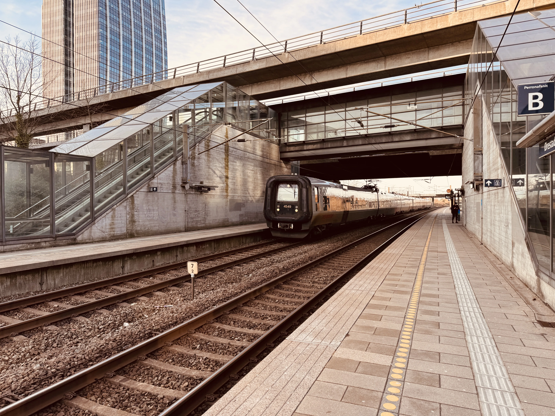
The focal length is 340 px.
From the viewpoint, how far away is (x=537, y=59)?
8.11m

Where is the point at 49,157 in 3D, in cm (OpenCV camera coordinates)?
(-734, -161, 1094)

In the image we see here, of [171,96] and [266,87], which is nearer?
[171,96]

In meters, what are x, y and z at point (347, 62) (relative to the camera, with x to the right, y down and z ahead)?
(4.30, -9.02, 21.01)

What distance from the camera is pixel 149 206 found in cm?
1434

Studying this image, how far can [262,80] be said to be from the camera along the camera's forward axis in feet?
77.7

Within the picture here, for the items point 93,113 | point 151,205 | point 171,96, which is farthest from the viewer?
point 93,113

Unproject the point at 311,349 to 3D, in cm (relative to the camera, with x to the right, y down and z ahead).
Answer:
(38, 159, 384)

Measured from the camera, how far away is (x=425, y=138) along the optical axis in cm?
2178

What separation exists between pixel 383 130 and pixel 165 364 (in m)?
21.9

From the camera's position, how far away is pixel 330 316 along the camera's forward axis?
497 centimetres

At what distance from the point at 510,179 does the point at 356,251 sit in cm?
593

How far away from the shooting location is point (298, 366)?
3412 mm

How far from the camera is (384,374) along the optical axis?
328 centimetres

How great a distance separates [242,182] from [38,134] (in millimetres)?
25546

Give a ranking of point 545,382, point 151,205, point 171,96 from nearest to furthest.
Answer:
point 545,382 → point 151,205 → point 171,96

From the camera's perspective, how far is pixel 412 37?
18.3 m

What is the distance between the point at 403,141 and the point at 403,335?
66.0ft

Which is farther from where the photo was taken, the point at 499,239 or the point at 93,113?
the point at 93,113

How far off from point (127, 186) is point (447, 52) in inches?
707

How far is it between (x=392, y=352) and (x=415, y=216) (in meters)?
45.5

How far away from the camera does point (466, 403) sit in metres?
2.78

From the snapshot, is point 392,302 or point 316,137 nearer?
point 392,302
